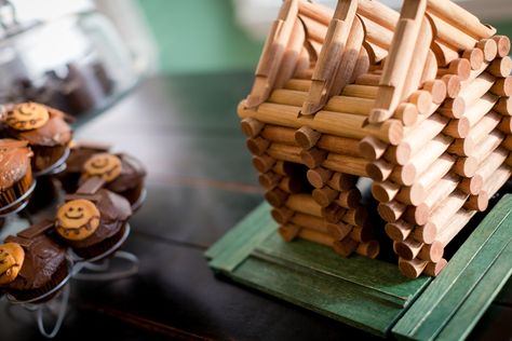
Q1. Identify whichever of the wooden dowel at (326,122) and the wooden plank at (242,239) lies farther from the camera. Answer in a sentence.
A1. Comparing the wooden plank at (242,239) and the wooden dowel at (326,122), the more distant object is the wooden plank.

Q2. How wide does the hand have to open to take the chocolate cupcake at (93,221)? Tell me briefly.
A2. The chocolate cupcake at (93,221) measures 66 mm across.

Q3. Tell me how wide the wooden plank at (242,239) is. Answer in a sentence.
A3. The breadth of the wooden plank at (242,239) is about 30 mm.

